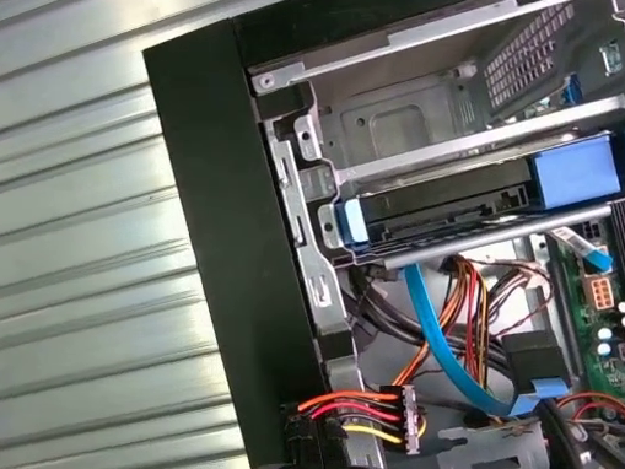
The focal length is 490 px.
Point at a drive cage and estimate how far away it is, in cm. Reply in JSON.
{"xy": [404, 129], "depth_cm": 33.3}
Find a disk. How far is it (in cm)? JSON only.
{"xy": [452, 205], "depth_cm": 18.6}
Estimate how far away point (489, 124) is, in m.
0.318
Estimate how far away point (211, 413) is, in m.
0.365
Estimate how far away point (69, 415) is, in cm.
38.0
